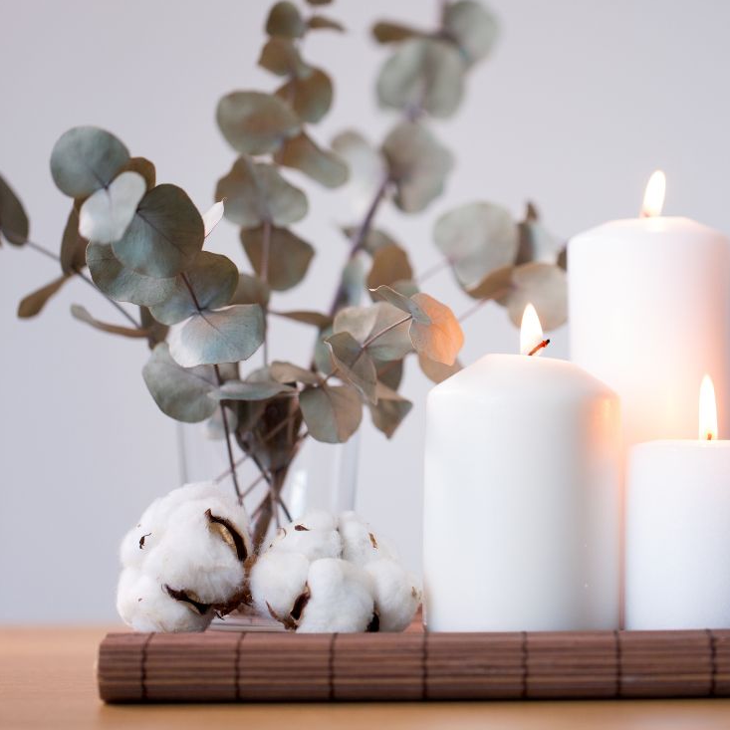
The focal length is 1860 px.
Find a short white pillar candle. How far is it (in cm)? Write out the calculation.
Location: (706, 533)
Opposite edges: (699, 628), (706, 377)
Size in pixels = sqrt((706 - 699)^2 + (628 - 377)^2) = 251 px
Physical size ≈ 9.0 cm
Depth = focal length * physical size / size in pixels = 1860 * 9.0 / 251 = 66.7 cm
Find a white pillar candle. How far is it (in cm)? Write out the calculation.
Location: (521, 497)
Opposite edges: (521, 628), (529, 309)
Size in pixels = sqrt((529 - 521)^2 + (628 - 309)^2) = 319 px
Physical size ≈ 11.5 cm
Depth = focal length * physical size / size in pixels = 1860 * 11.5 / 319 = 67.1 cm
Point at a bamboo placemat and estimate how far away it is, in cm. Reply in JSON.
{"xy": [571, 662], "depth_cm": 61.5}
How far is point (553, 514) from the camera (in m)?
0.664
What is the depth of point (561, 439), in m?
0.664
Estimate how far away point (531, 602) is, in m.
0.660
